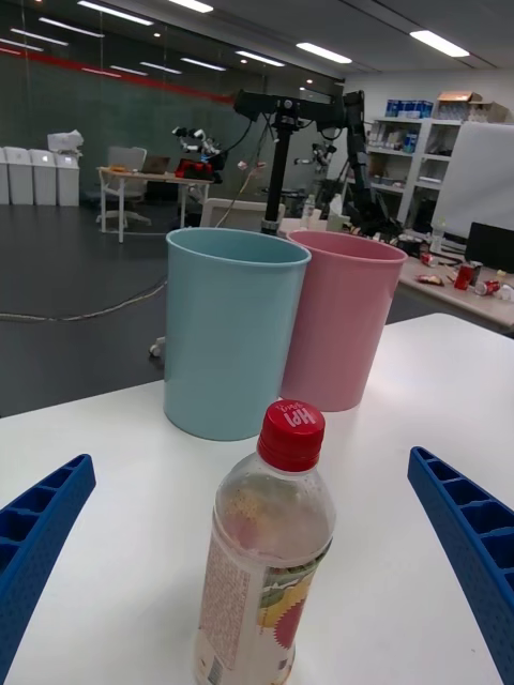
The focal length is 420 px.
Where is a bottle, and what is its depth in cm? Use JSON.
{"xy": [270, 527], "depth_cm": 20.5}
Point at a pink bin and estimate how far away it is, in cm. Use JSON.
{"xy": [347, 295], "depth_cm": 51.7}
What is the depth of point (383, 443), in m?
0.546
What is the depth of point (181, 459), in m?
0.470
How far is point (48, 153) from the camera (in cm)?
564.8
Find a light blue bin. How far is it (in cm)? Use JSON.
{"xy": [230, 315], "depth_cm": 43.3}
